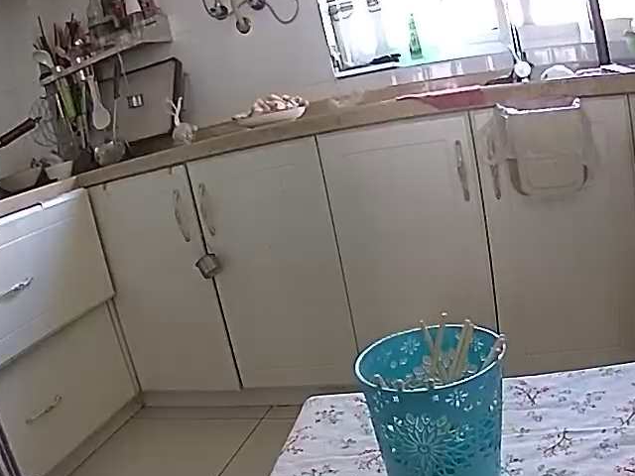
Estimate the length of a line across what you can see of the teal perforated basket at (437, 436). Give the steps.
Actual span: about 10.6 cm
Opposite edges: (375, 433), (500, 429)
Span in the image = sqrt((500 - 375)^2 + (433 - 429)^2) = 125 px
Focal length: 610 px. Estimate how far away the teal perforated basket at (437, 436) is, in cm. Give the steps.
Depth = focal length * actual span / span in the image = 610 * 10.6 / 125 = 51.7 cm
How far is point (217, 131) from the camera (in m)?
1.70
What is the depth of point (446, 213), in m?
1.38
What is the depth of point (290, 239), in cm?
153.1
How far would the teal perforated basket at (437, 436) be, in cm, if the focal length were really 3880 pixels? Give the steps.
Depth = focal length * actual span / span in the image = 3880 * 10.6 / 125 = 329.0 cm
